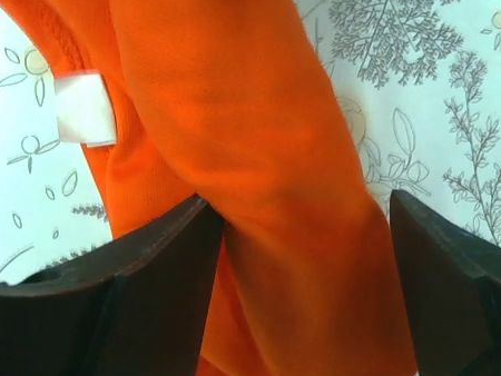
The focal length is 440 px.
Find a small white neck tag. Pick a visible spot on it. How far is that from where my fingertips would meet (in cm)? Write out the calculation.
Where the fingertips would meet: at (305, 197), depth ≈ 14.9 cm
Small white neck tag: at (85, 109), depth ≈ 15.6 cm
Forward = object depth - fingertip depth = 15.6 - 14.9 = 0.7 cm
Right of the fingertips ≈ -8.0 cm
Down from the fingertips ≈ -3.0 cm
Distance = √(forward² + right² + down²) = √(0.7² + (-8.0)² + (-3.0)²) = 8.6 cm
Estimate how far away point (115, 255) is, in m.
0.086
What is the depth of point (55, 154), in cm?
16.7
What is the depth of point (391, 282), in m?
0.136
